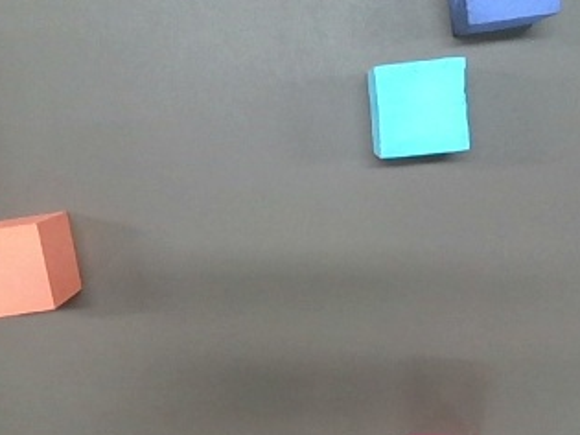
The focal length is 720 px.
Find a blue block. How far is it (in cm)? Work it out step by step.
Position in the image: (418, 96)
Edge pixels: (370, 112), (466, 104)
Size in pixels = √((466 − 370)² + (112 − 104)²) = 96 px
Real size ≈ 6.2 cm
Depth = focal length × real size ÷ size in pixels = 720 × 6.2 ÷ 96 = 46.5 cm
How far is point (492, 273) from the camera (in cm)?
54.2
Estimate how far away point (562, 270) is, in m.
0.54
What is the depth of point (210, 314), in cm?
55.5
